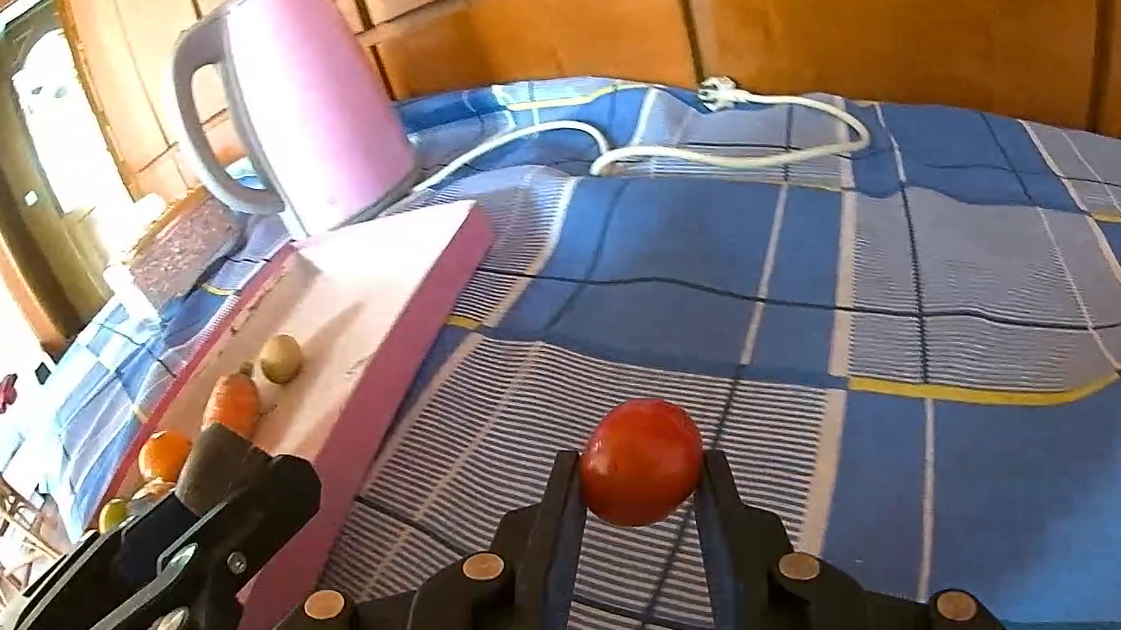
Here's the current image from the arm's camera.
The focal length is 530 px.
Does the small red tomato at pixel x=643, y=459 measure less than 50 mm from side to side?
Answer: yes
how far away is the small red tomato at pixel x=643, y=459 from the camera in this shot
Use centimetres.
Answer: 10.5 cm
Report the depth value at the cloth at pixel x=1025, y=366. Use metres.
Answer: 0.182 m
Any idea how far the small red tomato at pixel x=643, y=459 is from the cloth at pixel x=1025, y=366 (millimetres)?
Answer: 182 mm
